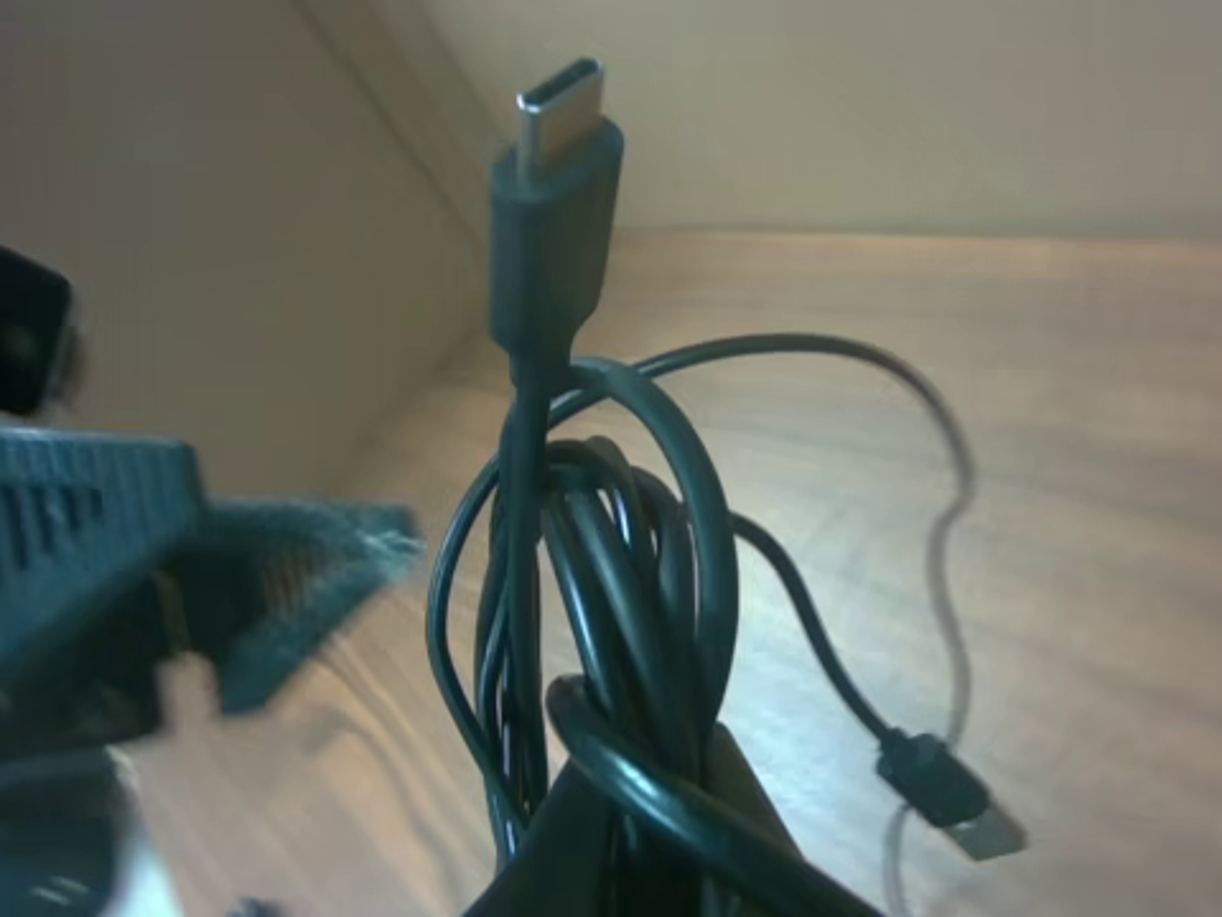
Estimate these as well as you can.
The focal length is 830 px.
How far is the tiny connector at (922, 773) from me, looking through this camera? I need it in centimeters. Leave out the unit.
43.4
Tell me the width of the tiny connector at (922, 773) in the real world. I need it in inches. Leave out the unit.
1.3
